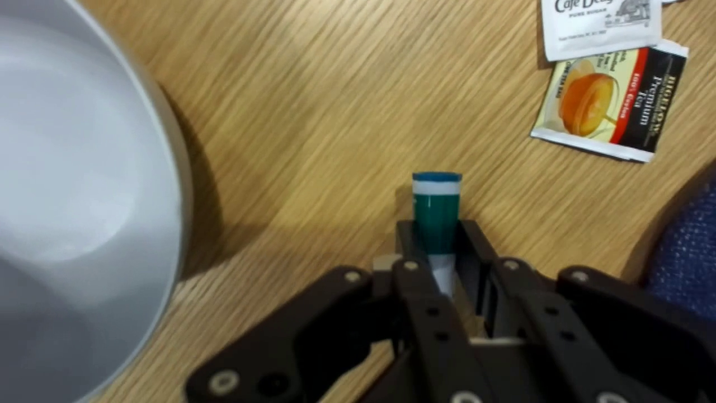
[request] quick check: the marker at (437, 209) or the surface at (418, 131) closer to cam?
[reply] Closer: the marker at (437, 209)
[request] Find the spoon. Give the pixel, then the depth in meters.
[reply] The camera can't see the spoon from here.
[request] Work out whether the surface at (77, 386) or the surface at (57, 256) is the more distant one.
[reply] The surface at (57, 256).
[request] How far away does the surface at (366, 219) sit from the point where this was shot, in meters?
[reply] Looks like 0.200 m.
